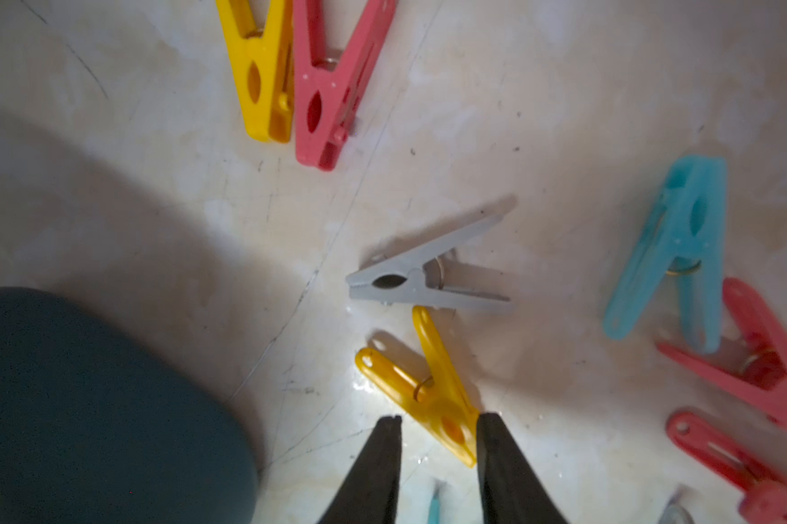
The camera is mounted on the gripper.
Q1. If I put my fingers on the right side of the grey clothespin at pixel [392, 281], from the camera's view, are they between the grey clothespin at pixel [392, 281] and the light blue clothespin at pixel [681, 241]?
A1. Yes

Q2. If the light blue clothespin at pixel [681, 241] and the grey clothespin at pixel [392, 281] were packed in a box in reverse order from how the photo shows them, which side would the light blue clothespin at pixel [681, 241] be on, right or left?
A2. Left

